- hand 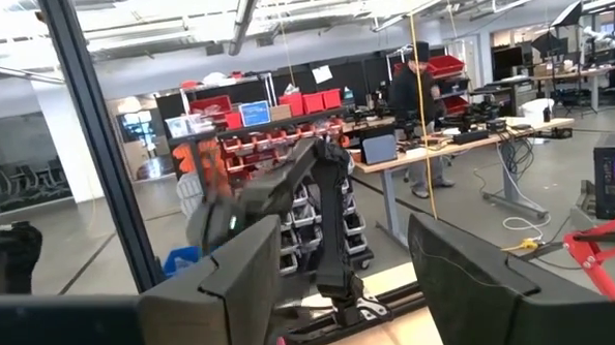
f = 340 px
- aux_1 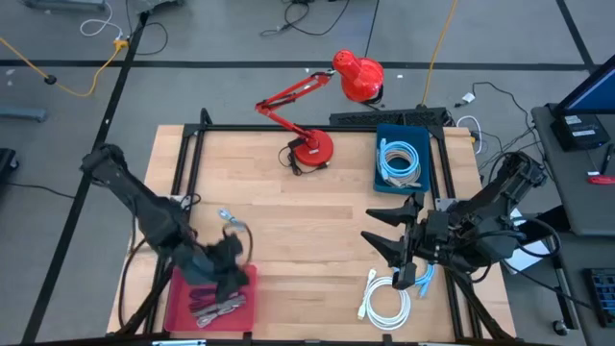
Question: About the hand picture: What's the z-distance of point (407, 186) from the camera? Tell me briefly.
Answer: Close to 4.01 m.

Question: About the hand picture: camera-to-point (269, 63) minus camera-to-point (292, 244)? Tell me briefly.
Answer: Something like 2.51 m.

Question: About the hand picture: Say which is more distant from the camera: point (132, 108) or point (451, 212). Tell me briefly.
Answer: Point (132, 108) is more distant.

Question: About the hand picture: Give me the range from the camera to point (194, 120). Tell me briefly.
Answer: I'd say 2.59 m.

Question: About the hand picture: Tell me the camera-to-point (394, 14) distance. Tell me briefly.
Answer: Looks like 4.81 m.

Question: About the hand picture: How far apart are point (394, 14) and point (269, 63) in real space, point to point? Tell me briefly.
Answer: Estimated: 1.95 m.

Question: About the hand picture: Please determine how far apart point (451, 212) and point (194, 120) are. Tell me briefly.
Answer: ~2.45 m

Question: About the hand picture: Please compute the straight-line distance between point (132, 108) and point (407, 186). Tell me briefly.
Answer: Somewhere around 3.82 m.

